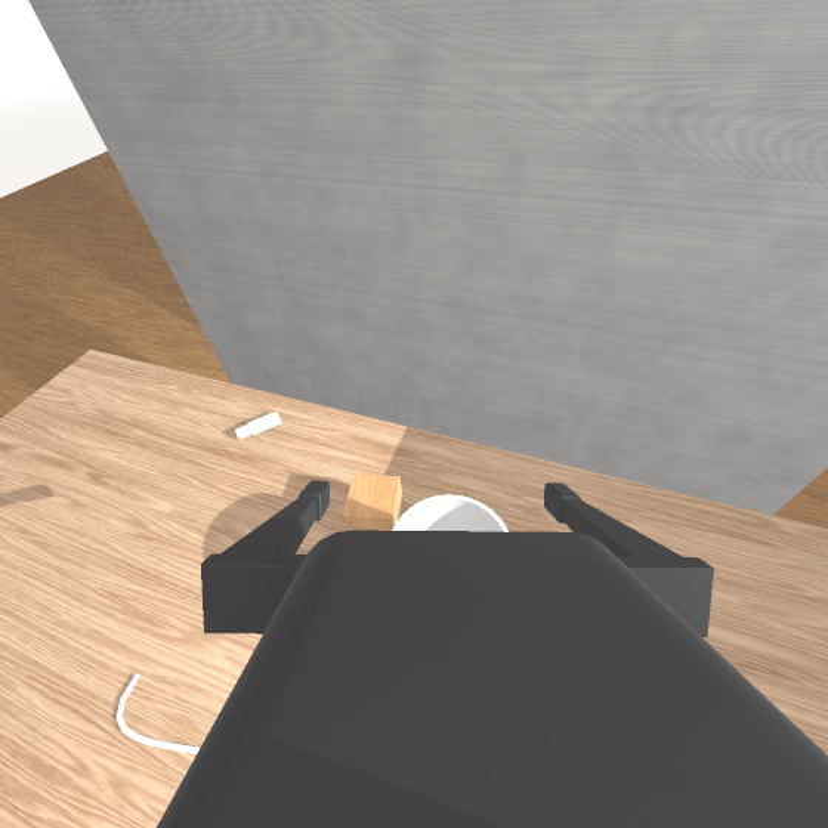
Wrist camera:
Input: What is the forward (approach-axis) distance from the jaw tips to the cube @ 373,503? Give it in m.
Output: 0.205 meters along the approach axis.
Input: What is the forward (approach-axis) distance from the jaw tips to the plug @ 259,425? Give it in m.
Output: 0.326 meters along the approach axis.
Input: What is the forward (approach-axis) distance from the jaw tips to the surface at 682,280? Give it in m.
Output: 0.310 meters along the approach axis.
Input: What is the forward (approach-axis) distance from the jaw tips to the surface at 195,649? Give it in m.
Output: 0.163 meters along the approach axis.
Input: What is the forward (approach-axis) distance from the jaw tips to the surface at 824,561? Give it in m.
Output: 0.184 meters along the approach axis.
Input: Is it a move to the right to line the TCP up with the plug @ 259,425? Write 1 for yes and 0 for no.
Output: 0
